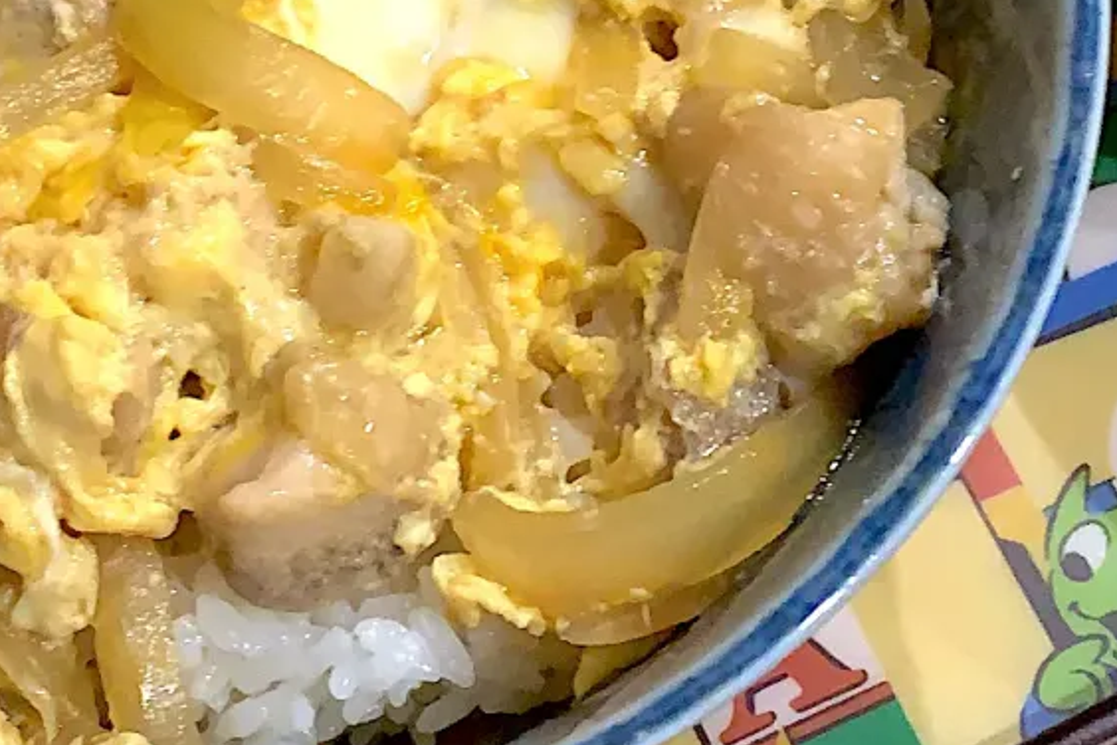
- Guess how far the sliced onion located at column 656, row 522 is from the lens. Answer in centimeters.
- 28.8 centimeters
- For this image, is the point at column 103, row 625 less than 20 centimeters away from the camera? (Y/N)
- N
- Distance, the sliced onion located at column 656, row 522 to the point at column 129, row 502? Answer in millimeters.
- 55 millimeters
